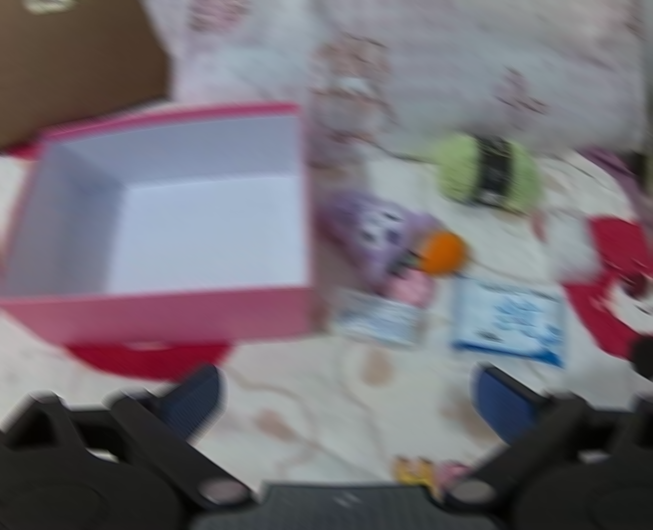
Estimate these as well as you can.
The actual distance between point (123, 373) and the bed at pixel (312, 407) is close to 7.0 in.
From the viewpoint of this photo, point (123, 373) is 13.9 in away.
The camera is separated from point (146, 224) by 17.3 in.
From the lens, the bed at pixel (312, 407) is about 13.9 in away.
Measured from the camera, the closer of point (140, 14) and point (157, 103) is point (140, 14).
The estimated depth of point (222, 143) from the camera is 17.6 in.
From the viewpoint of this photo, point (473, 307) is 16.0 in away.
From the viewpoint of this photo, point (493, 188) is 16.6 in away.
